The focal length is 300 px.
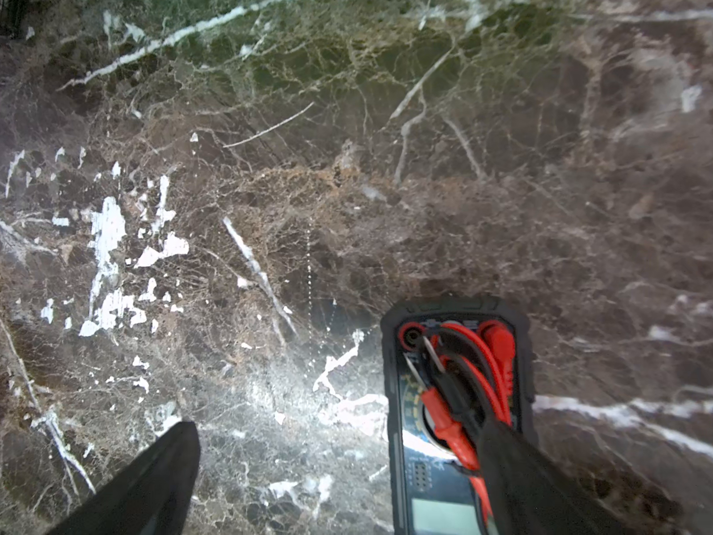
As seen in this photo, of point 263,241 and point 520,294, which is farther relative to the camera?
point 263,241

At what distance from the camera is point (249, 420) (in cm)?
19.2

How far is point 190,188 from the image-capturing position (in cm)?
20.1

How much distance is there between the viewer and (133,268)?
21.1 cm

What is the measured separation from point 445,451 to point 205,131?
0.23 metres

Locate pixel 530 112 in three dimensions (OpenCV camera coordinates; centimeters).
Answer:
(8.8, -7.3, 15.9)

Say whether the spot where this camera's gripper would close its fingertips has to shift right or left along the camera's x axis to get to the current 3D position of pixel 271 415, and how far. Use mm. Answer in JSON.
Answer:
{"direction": "left", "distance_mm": 49}

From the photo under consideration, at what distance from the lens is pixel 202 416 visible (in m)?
0.20

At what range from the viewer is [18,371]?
23.6 centimetres

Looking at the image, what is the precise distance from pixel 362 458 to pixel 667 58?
0.24 metres

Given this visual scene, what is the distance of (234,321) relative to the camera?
19.4cm

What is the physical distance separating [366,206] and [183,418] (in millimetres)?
186

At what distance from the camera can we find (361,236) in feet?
0.58

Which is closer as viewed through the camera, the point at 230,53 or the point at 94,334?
the point at 230,53

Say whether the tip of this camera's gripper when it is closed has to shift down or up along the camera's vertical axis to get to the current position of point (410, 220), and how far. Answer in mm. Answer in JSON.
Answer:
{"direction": "up", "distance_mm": 76}

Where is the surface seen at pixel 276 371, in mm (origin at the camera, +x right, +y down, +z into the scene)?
(-52, 62, 188)

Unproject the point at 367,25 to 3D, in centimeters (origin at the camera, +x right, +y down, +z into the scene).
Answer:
(0.6, -13.1, 17.6)

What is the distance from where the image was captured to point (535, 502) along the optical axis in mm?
71

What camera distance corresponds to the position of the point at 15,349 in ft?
0.78

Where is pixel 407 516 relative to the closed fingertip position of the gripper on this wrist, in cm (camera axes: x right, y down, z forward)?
(3.0, 6.0, 4.9)

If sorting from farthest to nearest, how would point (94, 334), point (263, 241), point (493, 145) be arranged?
point (94, 334), point (263, 241), point (493, 145)

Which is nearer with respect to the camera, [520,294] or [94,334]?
[520,294]

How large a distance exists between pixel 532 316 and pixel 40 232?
1.184 ft

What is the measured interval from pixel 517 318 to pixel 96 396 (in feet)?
0.96

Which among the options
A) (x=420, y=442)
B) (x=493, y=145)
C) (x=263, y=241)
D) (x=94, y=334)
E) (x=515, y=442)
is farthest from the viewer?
(x=94, y=334)

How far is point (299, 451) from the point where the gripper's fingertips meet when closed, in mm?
111

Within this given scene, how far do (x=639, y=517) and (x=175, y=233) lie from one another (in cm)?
29.8
